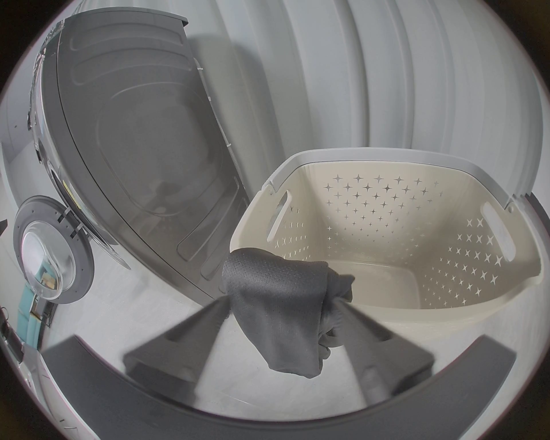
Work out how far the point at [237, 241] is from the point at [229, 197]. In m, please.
approx. 0.324 meters
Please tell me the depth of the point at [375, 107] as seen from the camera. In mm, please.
approx. 357 millimeters
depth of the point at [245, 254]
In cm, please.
approx. 11.1 centimeters
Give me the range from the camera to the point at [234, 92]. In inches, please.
approx. 16.4 inches
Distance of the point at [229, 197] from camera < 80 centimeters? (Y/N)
Y
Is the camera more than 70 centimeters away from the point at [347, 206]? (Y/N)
N
